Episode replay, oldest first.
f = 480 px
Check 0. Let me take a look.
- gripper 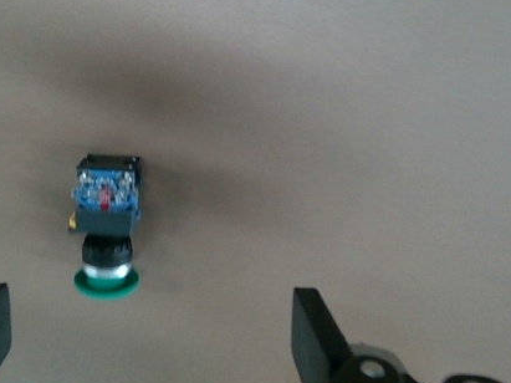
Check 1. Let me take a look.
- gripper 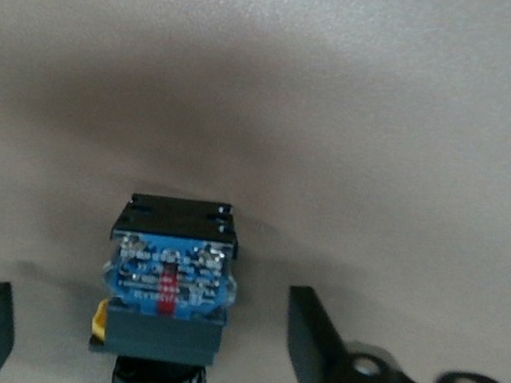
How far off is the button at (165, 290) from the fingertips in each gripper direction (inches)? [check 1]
0.2 inches right / 0.8 inches up / 1.3 inches back.
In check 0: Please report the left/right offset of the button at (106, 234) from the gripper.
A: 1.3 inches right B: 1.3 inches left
B
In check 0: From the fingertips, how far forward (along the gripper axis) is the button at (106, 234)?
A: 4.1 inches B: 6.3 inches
A
